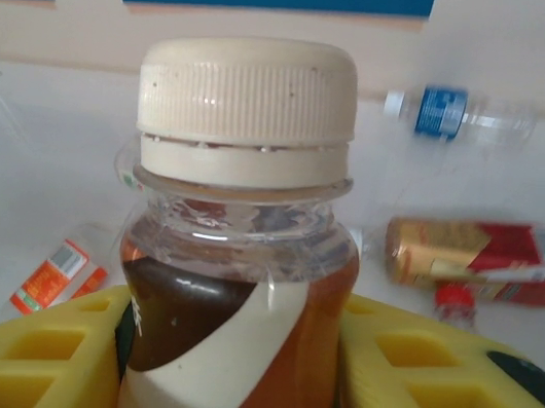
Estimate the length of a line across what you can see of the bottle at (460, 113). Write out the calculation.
Actual size ~ 5.8 cm
Opposite edges: (457, 138), (463, 90)
Size in pixels = sqrt((463 - 457)**2 + (138 - 90)**2) = 48 px
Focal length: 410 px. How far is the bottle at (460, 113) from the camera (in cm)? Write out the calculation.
Distance = focal length * actual size / size in pixels = 410 * 5.8 / 48 = 49.5 cm
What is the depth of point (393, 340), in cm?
7.1
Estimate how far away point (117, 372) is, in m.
0.071
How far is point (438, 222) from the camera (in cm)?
37.0
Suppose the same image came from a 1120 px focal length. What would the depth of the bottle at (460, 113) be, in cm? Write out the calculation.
Distance = focal length * actual size / size in pixels = 1120 * 5.8 / 48 = 135.3 cm
